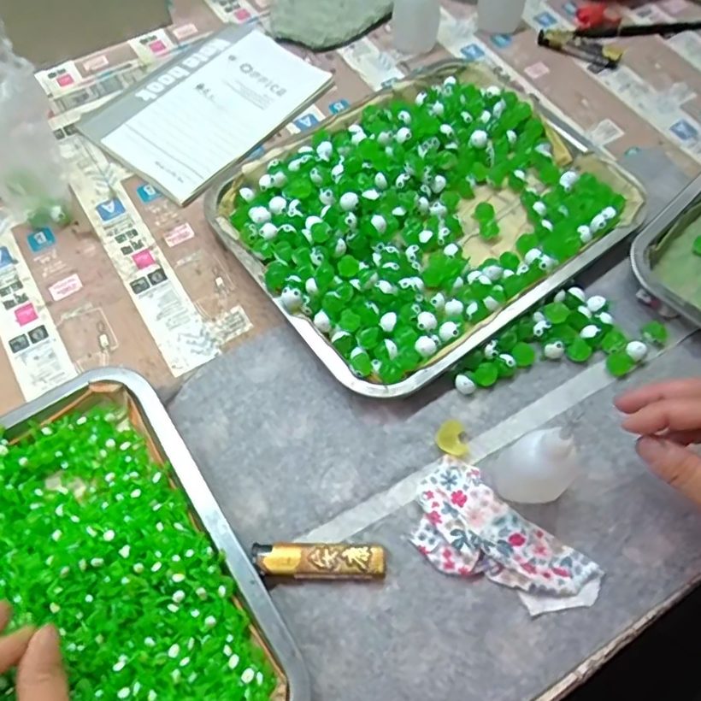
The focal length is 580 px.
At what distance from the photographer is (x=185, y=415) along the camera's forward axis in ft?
1.315

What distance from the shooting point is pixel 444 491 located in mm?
373

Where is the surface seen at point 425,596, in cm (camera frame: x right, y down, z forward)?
(4.5, 14.7, 34.6)

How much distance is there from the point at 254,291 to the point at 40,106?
0.237 m

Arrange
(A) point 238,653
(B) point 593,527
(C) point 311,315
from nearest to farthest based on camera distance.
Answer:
1. (A) point 238,653
2. (B) point 593,527
3. (C) point 311,315

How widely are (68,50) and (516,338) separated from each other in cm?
51.6

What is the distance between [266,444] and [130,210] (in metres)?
0.239

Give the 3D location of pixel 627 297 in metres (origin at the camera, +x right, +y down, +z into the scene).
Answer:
(0.208, -0.040, 0.433)

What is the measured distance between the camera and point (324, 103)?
1.779 ft

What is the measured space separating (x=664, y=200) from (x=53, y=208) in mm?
493

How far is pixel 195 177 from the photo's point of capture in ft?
1.589

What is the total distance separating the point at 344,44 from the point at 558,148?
237mm

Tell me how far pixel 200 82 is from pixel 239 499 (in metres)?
0.384

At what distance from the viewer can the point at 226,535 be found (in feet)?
1.122

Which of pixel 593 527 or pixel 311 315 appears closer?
pixel 593 527

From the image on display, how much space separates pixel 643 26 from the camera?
56.1 cm

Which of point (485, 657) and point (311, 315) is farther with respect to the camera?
point (311, 315)

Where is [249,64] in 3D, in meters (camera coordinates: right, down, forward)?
(-0.096, -0.270, 0.545)

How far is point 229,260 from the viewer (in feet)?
1.507

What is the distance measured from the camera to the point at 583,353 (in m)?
0.410

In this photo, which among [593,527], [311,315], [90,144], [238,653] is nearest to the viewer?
[238,653]

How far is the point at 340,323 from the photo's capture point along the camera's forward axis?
1.342 feet
